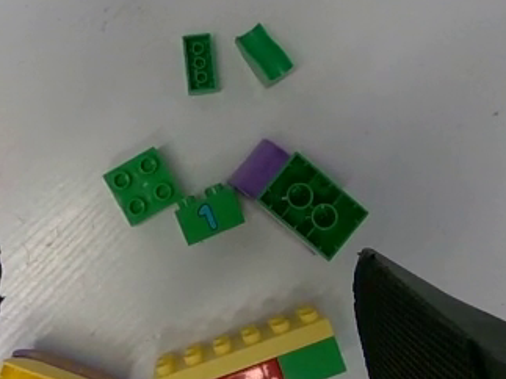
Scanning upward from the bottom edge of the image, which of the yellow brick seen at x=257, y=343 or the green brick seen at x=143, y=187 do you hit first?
the yellow brick
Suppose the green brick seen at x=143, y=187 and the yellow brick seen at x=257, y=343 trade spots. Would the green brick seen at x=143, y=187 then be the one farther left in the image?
no
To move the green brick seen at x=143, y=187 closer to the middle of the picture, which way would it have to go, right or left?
right
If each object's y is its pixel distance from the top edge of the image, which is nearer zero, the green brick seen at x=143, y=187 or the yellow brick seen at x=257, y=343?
the green brick
